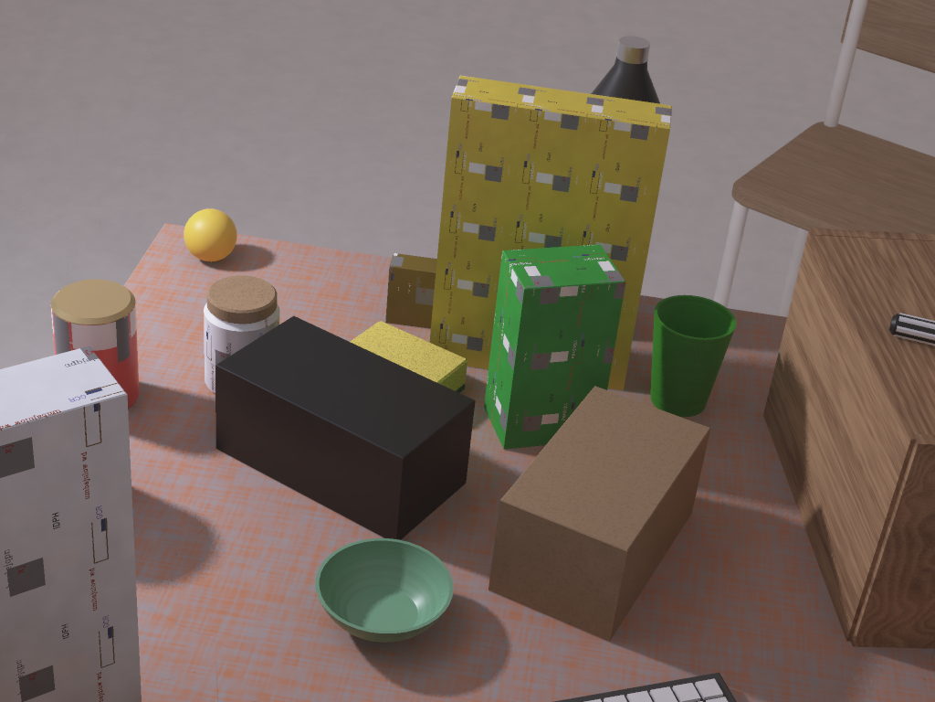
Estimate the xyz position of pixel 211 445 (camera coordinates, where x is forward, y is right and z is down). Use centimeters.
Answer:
(136.3, -23.3, 8.6)

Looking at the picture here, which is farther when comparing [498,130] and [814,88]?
[814,88]

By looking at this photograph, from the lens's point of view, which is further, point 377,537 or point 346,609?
point 377,537

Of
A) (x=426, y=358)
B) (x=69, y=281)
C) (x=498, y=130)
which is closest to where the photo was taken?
(x=498, y=130)

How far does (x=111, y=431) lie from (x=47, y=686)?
202mm

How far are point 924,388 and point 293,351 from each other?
0.539 metres

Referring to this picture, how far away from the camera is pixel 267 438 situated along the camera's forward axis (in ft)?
4.299

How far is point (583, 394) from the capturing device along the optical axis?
4.542 ft

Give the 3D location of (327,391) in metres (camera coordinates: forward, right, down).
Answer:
(1.288, -0.121, 0.035)

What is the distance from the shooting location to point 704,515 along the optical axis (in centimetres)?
134.2

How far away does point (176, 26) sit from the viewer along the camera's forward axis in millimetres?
4284

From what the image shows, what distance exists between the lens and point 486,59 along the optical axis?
4.285m

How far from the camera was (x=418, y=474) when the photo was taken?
1.258 meters

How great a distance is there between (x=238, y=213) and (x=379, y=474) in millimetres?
2261

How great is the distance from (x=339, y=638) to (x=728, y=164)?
2.878 metres

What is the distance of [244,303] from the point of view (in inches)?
54.08

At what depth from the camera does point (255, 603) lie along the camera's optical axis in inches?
47.24
